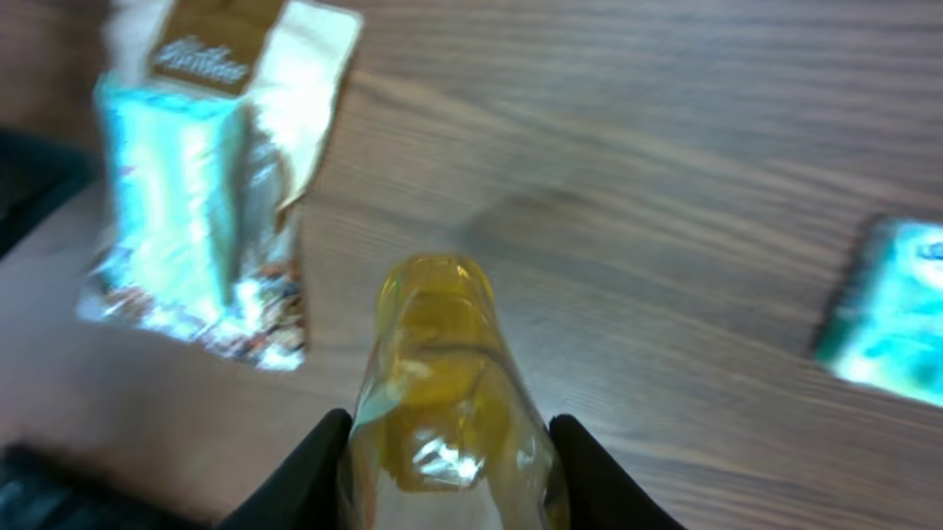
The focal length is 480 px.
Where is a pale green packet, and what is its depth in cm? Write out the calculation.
Position in the image: (878, 351)
Endpoints: (879, 224), (879, 387)
Apparent size = 387 - 224 = 163 px
Real size ≈ 7.4 cm
Depth = focal length · real size / apparent size = 480 · 7.4 / 163 = 21.8 cm
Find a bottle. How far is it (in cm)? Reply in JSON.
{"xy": [450, 463], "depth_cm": 7.6}
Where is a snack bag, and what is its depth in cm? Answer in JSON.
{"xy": [217, 89], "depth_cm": 25.8}
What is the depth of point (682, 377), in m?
0.26
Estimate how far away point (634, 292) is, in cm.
25.8
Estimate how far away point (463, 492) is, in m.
0.07
